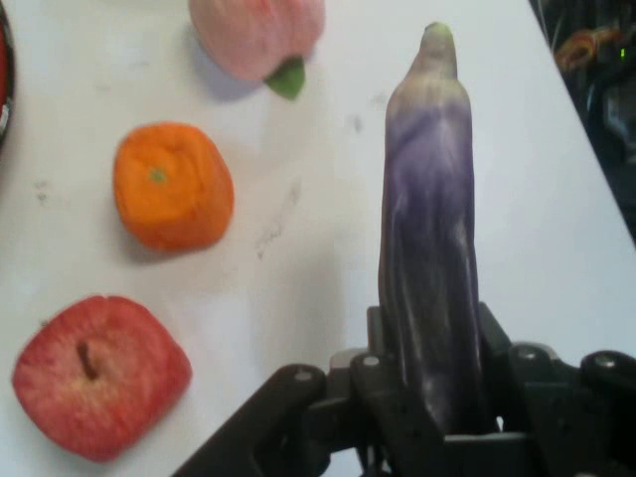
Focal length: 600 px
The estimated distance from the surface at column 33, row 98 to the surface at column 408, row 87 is 252 millimetres.
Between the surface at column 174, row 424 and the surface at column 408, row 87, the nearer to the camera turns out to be the surface at column 408, row 87.
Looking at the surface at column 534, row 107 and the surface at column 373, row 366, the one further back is the surface at column 534, row 107.
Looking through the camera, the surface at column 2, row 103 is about 301 millimetres away.
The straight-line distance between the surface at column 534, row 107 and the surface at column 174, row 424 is 270 millimetres.
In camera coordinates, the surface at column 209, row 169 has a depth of 294 millimetres.
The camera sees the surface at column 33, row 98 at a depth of 344 millimetres.
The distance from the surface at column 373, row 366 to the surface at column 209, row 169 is 185 millimetres.
